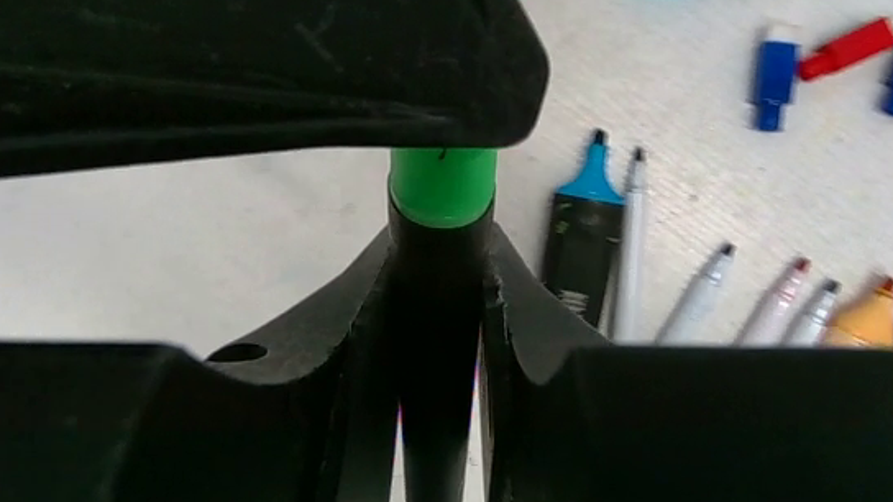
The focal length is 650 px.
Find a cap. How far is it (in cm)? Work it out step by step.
Pixel: (440, 184)
Edges: (389, 188), (494, 188)
Apparent span = 494 − 389 = 105 px
Physical span ≈ 1.7 cm
Distance = focal length × physical span ÷ apparent span = 650 × 1.7 ÷ 105 = 10.5 cm
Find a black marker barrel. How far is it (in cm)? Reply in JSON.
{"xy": [439, 386], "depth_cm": 12.3}
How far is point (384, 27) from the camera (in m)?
0.065
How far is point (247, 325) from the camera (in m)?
0.273
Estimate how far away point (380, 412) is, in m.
0.092
